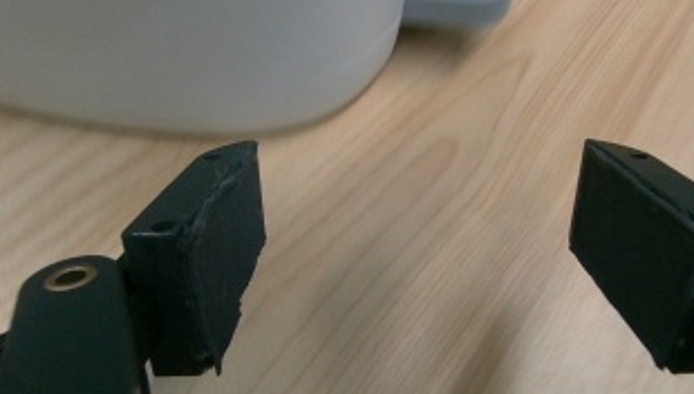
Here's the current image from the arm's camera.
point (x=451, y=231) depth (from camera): 13.1 cm.
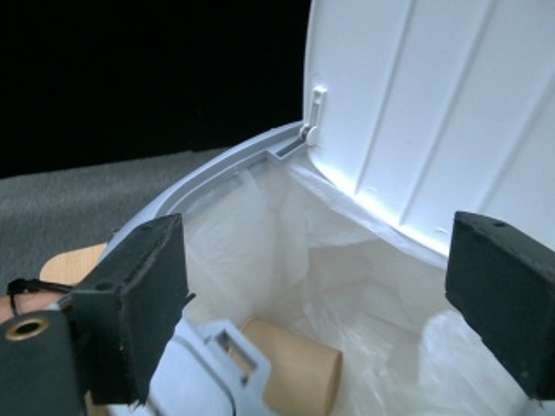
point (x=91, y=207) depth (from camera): 138.8 cm.
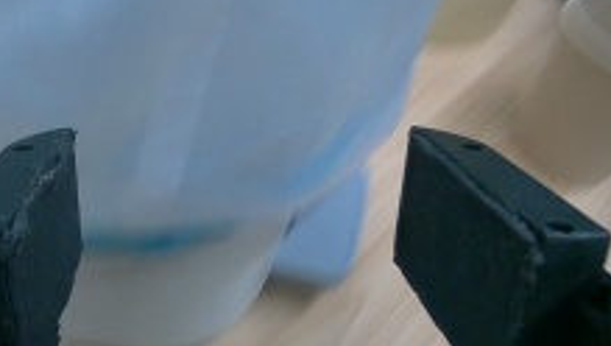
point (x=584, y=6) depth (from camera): 32.4 cm.
